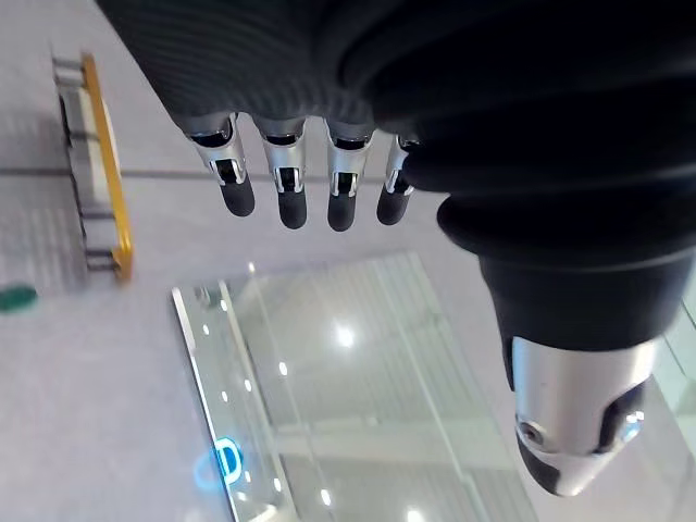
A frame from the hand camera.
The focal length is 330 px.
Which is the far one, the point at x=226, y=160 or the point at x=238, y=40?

The point at x=226, y=160

